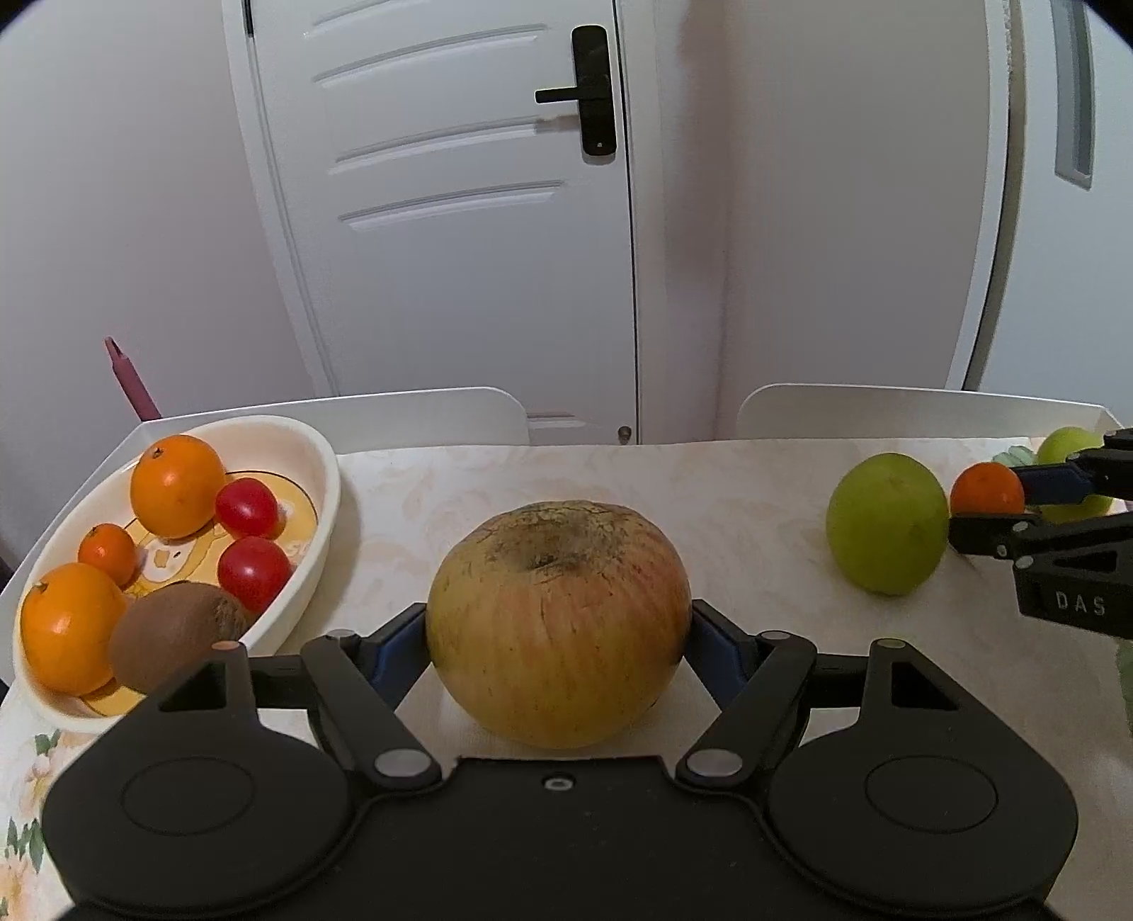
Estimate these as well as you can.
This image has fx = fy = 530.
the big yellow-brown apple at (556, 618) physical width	7 centimeters.
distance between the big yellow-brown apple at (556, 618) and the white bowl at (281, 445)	22 centimeters.
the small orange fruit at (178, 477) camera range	22 centimeters.
